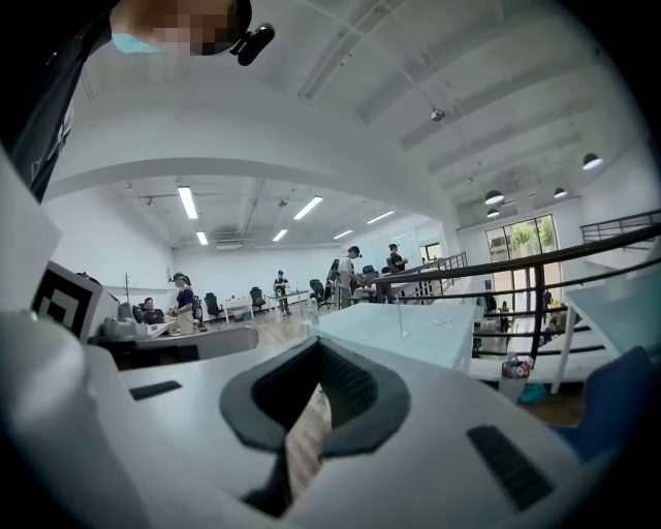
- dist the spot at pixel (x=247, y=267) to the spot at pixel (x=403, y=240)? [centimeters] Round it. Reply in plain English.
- The spot at pixel (x=247, y=267) and the spot at pixel (x=403, y=240) sit about 620 centimeters from each other.
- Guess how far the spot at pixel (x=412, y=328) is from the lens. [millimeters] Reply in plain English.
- The spot at pixel (x=412, y=328) is at a depth of 818 millimeters.
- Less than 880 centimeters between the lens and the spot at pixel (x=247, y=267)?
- Yes
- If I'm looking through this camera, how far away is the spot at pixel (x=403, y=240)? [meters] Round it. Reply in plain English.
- Seen from the camera, the spot at pixel (x=403, y=240) lies at a depth of 5.45 meters.
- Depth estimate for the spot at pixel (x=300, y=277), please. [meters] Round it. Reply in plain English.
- The camera is separated from the spot at pixel (x=300, y=277) by 6.91 meters.
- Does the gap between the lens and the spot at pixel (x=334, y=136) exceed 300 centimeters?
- No
